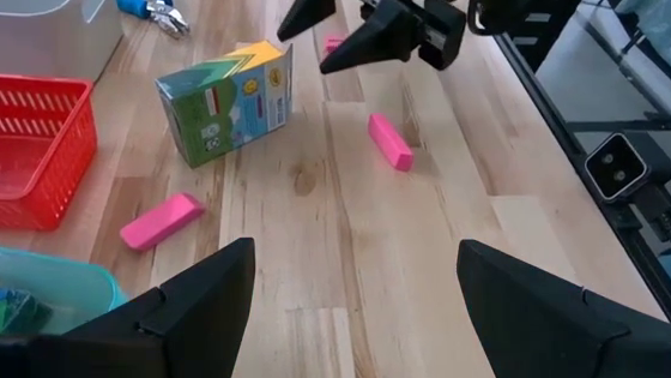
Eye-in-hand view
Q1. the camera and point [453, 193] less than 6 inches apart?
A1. no

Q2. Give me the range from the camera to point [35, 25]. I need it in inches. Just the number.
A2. 11.6

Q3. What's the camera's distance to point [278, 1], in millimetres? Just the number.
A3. 500

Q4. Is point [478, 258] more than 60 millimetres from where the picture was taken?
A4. yes

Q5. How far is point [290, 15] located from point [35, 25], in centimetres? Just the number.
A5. 20.2

